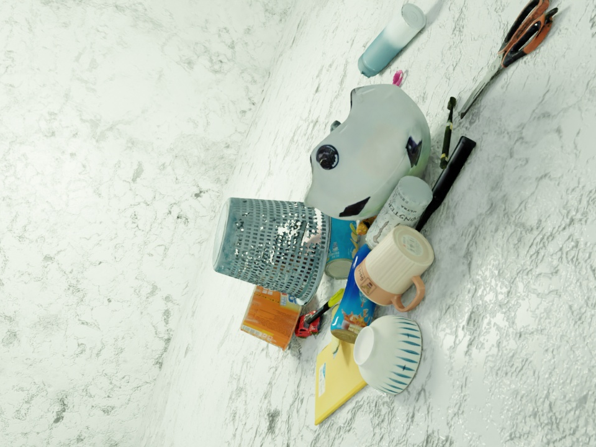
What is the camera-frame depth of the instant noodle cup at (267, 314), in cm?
127.4
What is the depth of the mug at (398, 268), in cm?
88.1
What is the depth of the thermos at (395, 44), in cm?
131.7
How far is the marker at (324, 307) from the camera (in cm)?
114.1
